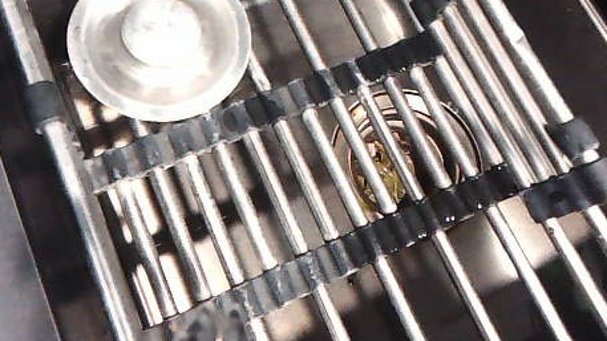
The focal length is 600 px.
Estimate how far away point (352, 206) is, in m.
0.289
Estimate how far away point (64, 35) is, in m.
0.303
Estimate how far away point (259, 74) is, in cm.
30.6
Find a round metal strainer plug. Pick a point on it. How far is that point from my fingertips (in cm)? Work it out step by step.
Where the fingertips would meet: pixel (219, 331), depth ≈ 9.5 cm
Round metal strainer plug: pixel (158, 39), depth ≈ 28.4 cm
Ahead = object depth - fingertip depth = 28.4 - 9.5 = 18.9 cm
Right of the fingertips ≈ -4.7 cm
Down from the fingertips ≈ -6.2 cm
Distance = sqrt(ahead^2 + right^2 + down^2) = sqrt(18.9^2 + (-4.7)^2 + (-6.2)^2) = 20.4 cm
